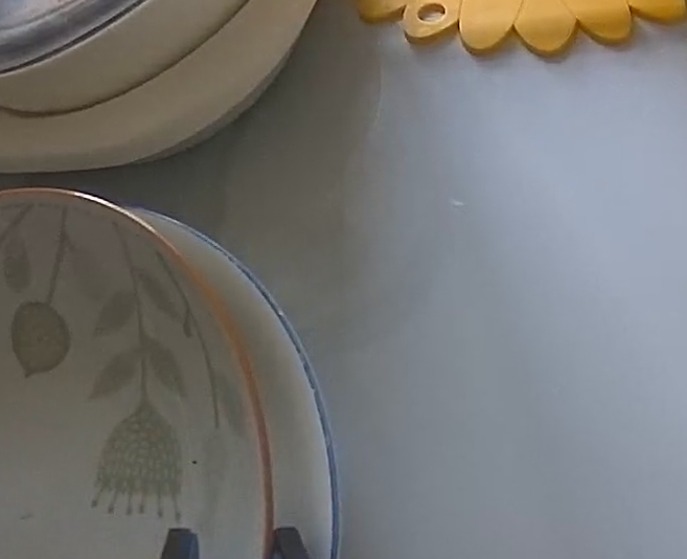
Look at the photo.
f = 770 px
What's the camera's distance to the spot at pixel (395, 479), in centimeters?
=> 19.5cm
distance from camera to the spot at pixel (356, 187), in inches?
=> 9.5in
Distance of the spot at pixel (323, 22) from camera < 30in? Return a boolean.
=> true
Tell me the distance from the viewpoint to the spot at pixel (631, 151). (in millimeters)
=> 217mm
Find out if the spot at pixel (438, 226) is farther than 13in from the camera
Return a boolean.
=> false
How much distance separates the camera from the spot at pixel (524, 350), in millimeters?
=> 201mm
